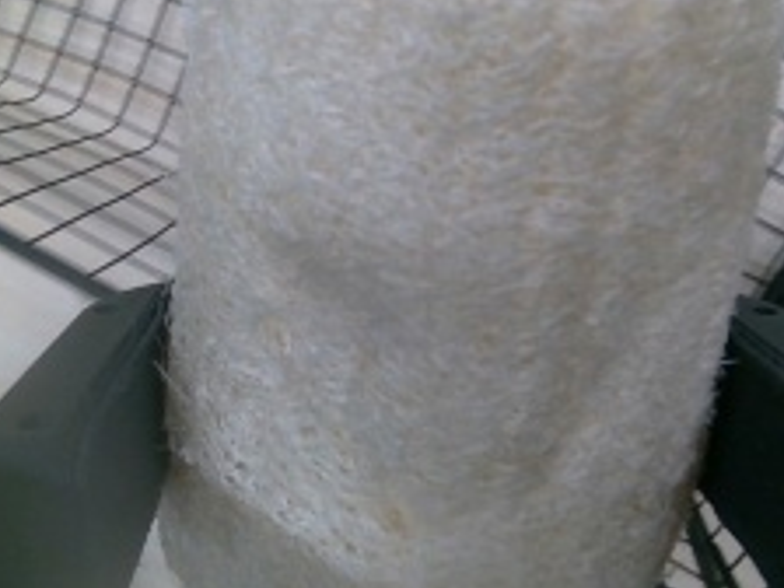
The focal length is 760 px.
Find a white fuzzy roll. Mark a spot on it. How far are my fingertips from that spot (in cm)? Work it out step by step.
Where the fingertips would meet: at (416, 330), depth ~ 11.2 cm
White fuzzy roll: at (484, 68), depth ~ 5.9 cm
Ahead = object depth - fingertip depth = 5.9 - 11.2 = -5.3 cm
Right of the fingertips ~ 0.1 cm
Down from the fingertips ~ -2.3 cm
Distance = sqrt(ahead**2 + right**2 + down**2) = sqrt((-5.3)**2 + 0.1**2 + (-2.3)**2) = 5.8 cm
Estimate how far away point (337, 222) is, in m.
0.07
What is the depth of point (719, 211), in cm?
6.9
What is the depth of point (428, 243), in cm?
6.4
